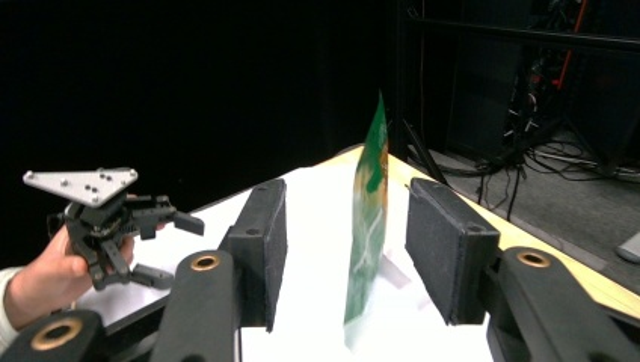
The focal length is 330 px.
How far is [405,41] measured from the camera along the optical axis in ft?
4.553

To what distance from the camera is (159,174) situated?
1.375 m

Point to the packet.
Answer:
(370, 219)

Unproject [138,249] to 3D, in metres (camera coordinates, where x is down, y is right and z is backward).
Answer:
(0.107, -0.281, -0.506)

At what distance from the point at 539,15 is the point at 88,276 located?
6.312 feet

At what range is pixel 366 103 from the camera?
5.900ft

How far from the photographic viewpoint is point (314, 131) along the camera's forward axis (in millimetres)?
1699

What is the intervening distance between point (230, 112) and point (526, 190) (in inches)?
55.64

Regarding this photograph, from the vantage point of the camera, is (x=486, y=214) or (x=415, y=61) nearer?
(x=486, y=214)

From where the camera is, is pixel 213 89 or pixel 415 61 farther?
pixel 415 61

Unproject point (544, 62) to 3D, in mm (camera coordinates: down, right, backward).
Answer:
(-611, 1161, -1683)

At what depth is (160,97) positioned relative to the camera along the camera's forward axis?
1238 millimetres

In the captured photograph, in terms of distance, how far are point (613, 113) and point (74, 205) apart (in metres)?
2.026

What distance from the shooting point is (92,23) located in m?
1.026

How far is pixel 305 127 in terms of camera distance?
5.447 feet

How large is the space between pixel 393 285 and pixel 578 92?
6.362 feet

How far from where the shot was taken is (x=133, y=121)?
122.7 cm
